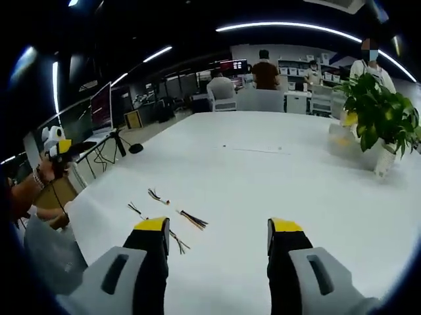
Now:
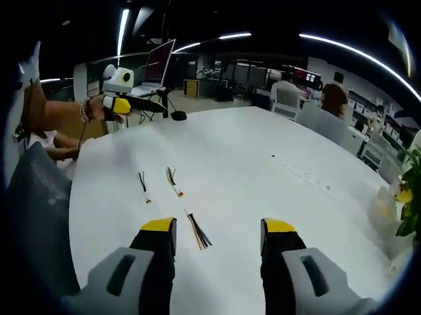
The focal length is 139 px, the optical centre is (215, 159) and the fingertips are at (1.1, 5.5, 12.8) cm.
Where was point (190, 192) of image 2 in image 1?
[175, 198]
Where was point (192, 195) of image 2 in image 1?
[177, 199]
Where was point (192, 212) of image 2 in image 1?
[182, 209]
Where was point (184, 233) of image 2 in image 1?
[180, 229]
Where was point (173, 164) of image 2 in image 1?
[151, 185]
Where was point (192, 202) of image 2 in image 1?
[180, 203]
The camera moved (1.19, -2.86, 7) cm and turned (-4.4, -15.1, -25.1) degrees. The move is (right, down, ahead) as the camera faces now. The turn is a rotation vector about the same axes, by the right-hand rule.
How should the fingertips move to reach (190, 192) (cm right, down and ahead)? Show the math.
Same point in image 1: (175, 198)
Lens distortion: small
Without the rotation = (175, 198) rotated by (4.4, 15.1, 25.1) degrees = (202, 174)
Shift in y = 174 - 192 = -18 px
Pixels from centre = 174 - 159 = 15 px
Depth = (focal length · move down - pixels from centre · move ahead) / shift = (139 · (-2.86) - 15 · 7) / (-18) = (-397.54 - 105) / (-18) = -502.54 / (-18) = 27.9 cm
Right of the camera ≈ -5.2 cm
Down from the camera ≈ 6.9 cm
From the fingertips = (right, down, depth) - fingertips = (-5.2, 6.9, 27.9) - (1.1, 5.5, 12.8) = (-6.3, 1.4, 15.1) cm
If I closed now, would that point be between the fingertips? no
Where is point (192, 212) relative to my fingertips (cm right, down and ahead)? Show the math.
Same point in image 1: (182, 209)
Lens distortion: small
Without the rotation = (182, 209) rotated by (4.4, 15.1, 25.1) degrees = (204, 186)
Shift in y = 186 - 212 = -26 px
Pixels from centre = 186 - 159 = 27 px
Depth = (focal length · move down - pixels from centre · move ahead) / shift = (139 · (-2.86) - 27 · 7) / (-26) = (-397.54 - 189) / (-26) = -586.54 / (-26) = 22.6 cm
Right of the camera ≈ -4.1 cm
Down from the camera ≈ 9.1 cm
From the fingertips = (right, down, depth) - fingertips = (-4.1, 9.1, 22.6) - (1.1, 5.5, 12.8) = (-5.2, 3.6, 9.8) cm
If I closed now, would that point be between the fingertips? no
